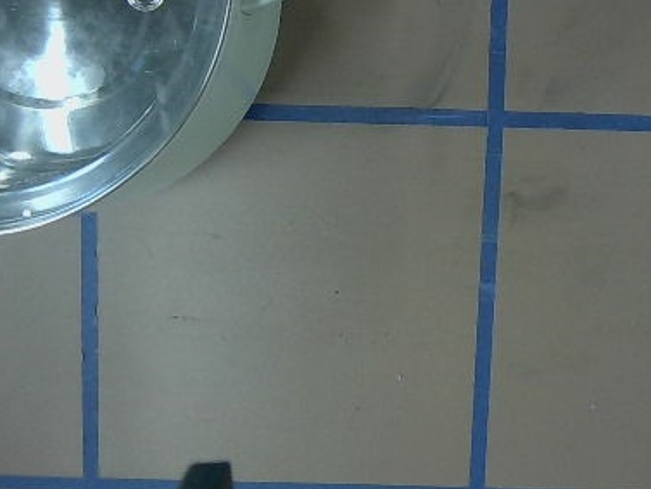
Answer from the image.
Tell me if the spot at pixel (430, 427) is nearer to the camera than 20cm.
No
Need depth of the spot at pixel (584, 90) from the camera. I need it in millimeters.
Maybe 455mm.
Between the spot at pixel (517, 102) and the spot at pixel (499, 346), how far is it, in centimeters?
Just about 15.0cm.
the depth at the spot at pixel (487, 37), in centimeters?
Around 45.5cm.
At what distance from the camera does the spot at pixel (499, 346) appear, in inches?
Maybe 19.4in.
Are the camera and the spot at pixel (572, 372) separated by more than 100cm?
No
